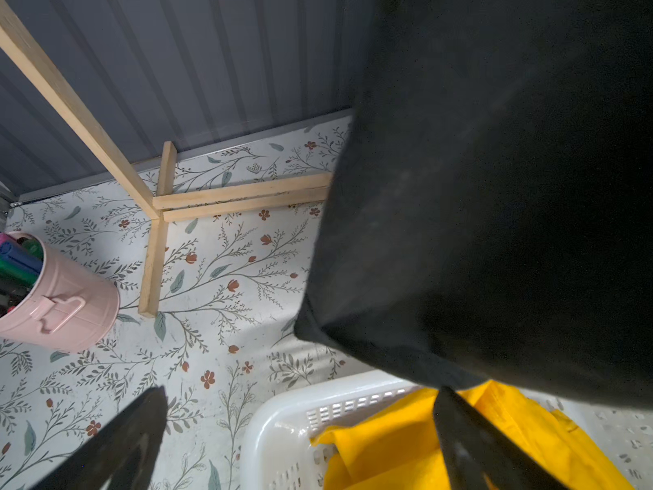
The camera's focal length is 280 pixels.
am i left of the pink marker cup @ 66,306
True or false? false
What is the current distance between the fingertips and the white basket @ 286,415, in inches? 5 in
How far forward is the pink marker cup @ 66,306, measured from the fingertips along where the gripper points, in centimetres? 16 cm
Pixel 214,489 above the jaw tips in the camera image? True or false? false
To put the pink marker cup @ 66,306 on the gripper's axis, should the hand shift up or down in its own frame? down
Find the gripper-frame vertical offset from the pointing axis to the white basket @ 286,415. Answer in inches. down 4 in
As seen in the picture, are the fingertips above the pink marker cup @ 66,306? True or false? false
